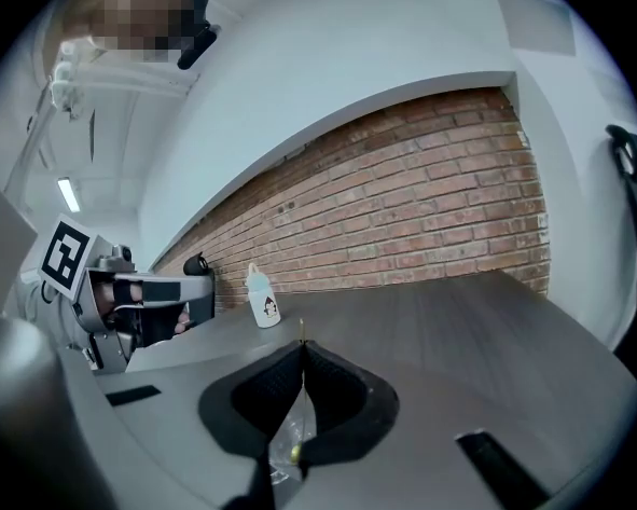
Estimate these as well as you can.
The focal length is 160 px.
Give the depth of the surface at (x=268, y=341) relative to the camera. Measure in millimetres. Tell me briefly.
The depth of the surface at (x=268, y=341) is 413 mm.
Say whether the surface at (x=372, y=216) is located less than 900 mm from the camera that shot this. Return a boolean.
true
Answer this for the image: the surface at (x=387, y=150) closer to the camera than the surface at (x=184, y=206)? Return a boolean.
true
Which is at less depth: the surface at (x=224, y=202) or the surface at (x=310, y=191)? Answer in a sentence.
Measured from the camera, the closer of the surface at (x=224, y=202) and the surface at (x=310, y=191) is the surface at (x=310, y=191).
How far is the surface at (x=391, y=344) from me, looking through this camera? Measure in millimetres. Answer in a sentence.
Looking through the camera, the surface at (x=391, y=344) is about 294 mm away.
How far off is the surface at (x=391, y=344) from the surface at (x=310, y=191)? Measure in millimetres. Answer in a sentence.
The estimated distance from the surface at (x=391, y=344) to the surface at (x=310, y=191) is 650 mm.
